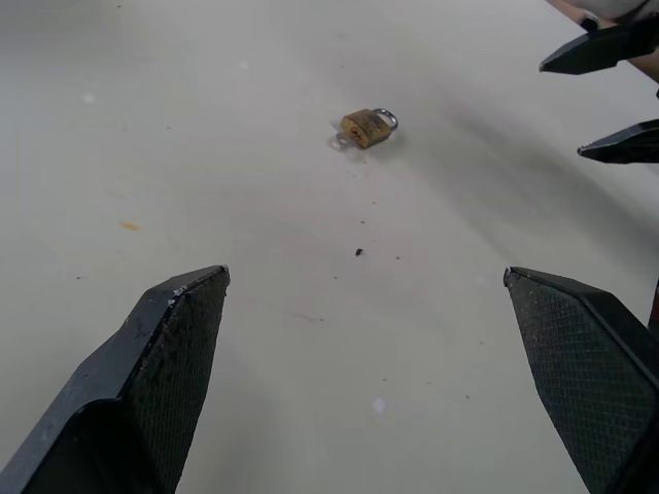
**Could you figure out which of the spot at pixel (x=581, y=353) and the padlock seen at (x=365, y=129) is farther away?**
The padlock seen at (x=365, y=129).

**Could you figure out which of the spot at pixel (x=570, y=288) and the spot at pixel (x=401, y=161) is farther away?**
The spot at pixel (x=401, y=161).

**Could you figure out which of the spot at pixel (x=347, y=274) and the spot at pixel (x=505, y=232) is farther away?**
The spot at pixel (x=505, y=232).

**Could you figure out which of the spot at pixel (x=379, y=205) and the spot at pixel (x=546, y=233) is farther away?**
The spot at pixel (x=546, y=233).

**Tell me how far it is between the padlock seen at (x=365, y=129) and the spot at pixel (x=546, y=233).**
Around 0.119 metres.

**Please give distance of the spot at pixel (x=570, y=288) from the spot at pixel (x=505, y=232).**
Around 0.151 metres.

